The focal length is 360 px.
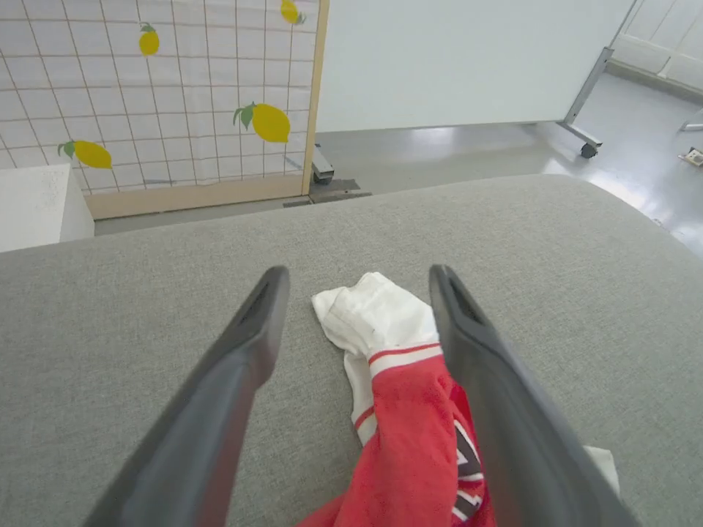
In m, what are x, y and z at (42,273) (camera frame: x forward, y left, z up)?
(0.232, 0.207, -0.007)

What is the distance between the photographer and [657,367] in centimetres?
26.4

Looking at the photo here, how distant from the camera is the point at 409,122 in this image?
45.50 inches

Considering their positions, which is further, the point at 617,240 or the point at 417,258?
the point at 617,240

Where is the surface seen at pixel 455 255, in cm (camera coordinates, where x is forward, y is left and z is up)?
(31.5, -9.0, 0.8)

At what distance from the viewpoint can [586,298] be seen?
11.97 inches

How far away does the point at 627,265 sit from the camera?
35.5 centimetres

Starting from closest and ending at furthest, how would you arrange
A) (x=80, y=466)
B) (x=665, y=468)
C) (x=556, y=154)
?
(x=80, y=466) < (x=665, y=468) < (x=556, y=154)

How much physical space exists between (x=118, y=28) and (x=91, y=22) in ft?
0.12

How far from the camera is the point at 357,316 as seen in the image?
0.23 m

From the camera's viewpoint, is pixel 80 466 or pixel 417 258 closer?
pixel 80 466

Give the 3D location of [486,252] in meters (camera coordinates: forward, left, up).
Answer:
(0.326, -0.121, 0.010)

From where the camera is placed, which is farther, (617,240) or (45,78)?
(45,78)

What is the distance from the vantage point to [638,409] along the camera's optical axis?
9.27 inches

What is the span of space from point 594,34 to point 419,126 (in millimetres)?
707

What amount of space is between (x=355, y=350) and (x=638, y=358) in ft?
0.70

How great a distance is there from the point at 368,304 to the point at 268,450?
10.4 cm

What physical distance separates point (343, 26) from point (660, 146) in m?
1.71

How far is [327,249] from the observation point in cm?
29.4

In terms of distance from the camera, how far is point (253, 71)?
662 millimetres

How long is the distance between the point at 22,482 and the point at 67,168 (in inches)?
26.43

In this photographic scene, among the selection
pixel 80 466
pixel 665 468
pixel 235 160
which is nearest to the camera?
pixel 80 466

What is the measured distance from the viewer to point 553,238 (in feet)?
1.20
